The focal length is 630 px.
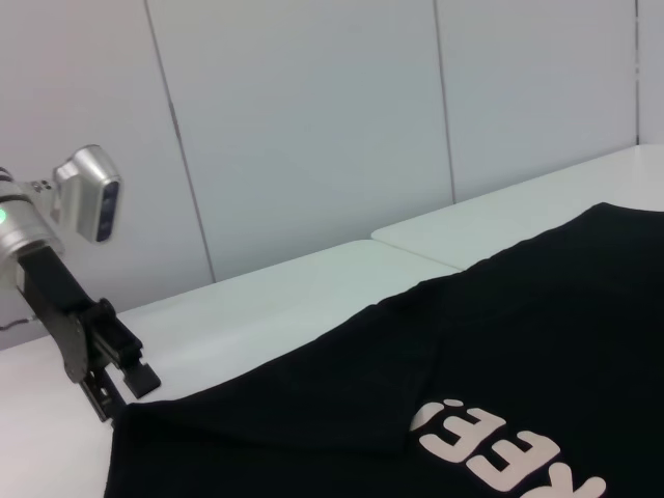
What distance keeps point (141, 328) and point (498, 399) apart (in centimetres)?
42.9

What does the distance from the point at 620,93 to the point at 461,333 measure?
73.2cm

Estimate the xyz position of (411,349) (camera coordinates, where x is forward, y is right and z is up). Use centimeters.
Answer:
(54.6, 6.3, -8.6)

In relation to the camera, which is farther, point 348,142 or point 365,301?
point 348,142

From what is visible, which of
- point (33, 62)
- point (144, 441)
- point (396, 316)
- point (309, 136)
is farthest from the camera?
point (309, 136)

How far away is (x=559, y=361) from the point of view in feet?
1.60

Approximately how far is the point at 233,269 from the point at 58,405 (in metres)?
0.35

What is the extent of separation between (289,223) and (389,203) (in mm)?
161

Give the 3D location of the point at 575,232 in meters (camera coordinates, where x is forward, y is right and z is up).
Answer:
(0.758, 0.284, 0.021)

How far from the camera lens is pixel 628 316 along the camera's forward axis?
0.54 m

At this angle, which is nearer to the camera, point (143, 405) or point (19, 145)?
point (143, 405)

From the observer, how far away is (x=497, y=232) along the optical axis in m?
0.81

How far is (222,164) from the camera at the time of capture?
0.85m

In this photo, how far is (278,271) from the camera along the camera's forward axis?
822mm

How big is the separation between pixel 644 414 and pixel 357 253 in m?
0.47

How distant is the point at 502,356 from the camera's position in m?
0.51

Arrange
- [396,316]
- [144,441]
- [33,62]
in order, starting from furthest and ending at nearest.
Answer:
1. [33,62]
2. [396,316]
3. [144,441]

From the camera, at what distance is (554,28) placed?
99.9 centimetres

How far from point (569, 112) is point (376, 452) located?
2.665ft

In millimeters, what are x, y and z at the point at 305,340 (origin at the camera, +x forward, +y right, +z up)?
(606, -32, -87)

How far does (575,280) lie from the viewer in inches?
24.76

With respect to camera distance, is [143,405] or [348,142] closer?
[143,405]

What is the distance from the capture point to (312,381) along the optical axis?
51.8 cm
